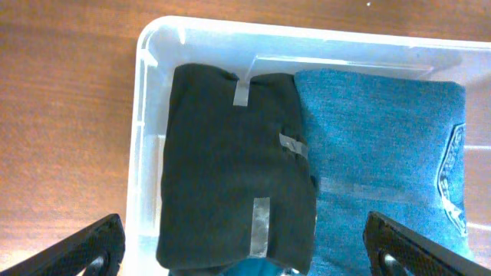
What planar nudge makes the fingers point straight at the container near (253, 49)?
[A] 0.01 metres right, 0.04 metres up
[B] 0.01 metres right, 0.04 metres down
[A]
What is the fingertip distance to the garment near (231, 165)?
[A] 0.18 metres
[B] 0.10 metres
[B]
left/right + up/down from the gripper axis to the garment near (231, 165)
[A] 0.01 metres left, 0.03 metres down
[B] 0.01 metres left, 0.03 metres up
[A]
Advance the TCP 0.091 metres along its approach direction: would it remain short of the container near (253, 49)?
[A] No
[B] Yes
[B]
